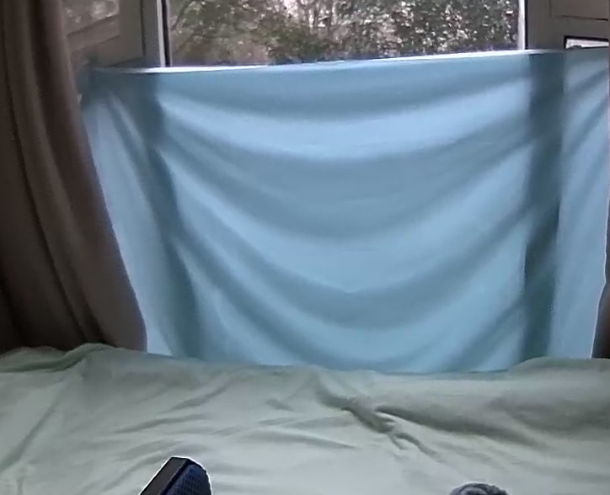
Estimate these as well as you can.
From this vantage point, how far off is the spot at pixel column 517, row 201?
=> Around 1031 mm
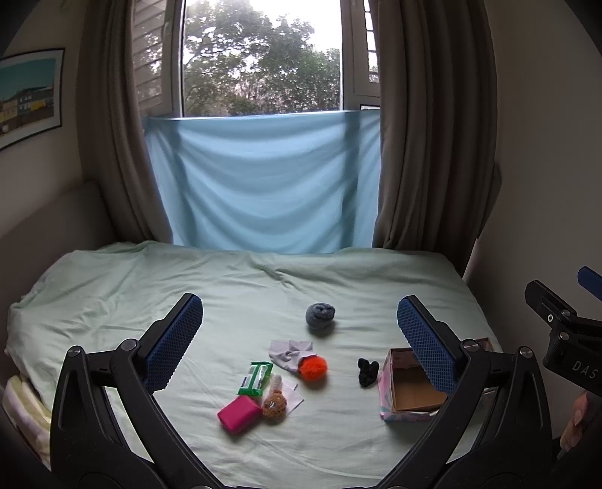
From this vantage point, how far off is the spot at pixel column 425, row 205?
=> Around 910 mm
